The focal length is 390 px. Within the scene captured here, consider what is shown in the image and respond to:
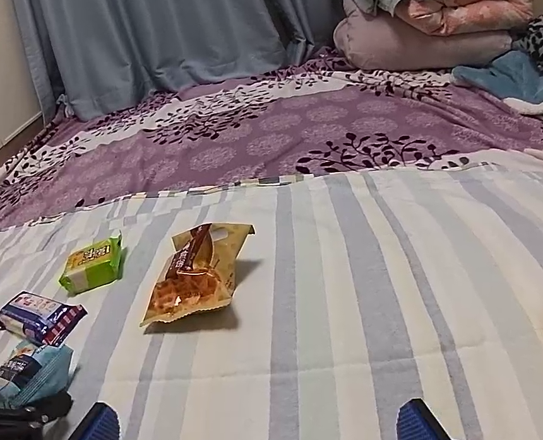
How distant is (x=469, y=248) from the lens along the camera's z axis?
1.028 ft

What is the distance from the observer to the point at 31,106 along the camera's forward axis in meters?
1.273

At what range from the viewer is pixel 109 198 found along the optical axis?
738mm

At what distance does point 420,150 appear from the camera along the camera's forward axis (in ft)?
2.231

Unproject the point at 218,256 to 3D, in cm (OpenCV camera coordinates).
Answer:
(-4.3, 2.9, 31.0)

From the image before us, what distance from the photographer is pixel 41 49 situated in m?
1.226

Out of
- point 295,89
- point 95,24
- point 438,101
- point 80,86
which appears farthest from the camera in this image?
point 80,86

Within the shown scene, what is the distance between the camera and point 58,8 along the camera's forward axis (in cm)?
116.0

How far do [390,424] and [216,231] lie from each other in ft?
0.669

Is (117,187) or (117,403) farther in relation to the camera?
(117,187)

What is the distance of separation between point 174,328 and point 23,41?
150.9 cm

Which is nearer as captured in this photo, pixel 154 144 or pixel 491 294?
pixel 491 294

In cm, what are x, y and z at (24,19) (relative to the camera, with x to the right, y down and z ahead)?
(-92.1, -84.3, 114.1)

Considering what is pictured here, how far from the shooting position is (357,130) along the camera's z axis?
790 millimetres

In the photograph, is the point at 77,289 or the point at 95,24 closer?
the point at 77,289

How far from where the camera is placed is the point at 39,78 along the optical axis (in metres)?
1.250

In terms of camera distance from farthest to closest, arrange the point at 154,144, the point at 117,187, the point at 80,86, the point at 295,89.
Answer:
the point at 80,86 > the point at 295,89 > the point at 154,144 > the point at 117,187

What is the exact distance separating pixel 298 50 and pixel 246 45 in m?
0.184

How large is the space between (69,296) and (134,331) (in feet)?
0.418

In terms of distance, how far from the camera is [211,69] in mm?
1358

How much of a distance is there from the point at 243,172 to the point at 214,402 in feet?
1.705

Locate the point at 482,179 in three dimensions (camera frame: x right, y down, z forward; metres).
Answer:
(0.266, -0.063, 0.445)

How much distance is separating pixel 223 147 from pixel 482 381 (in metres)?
0.713
